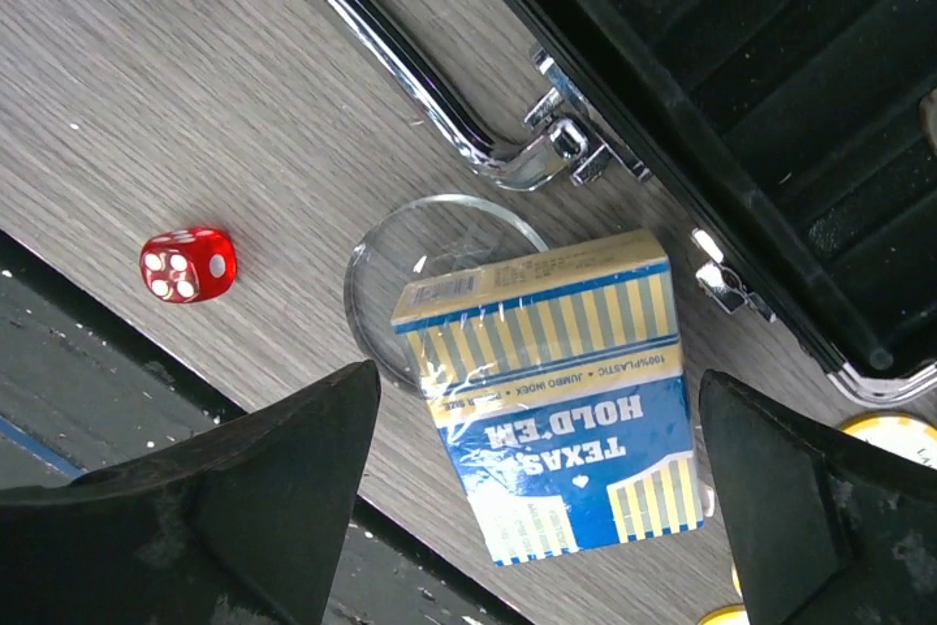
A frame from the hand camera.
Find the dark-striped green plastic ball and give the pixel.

Can't see any dark-striped green plastic ball

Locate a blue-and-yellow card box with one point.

column 565, row 436

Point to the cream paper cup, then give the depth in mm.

No cream paper cup in view

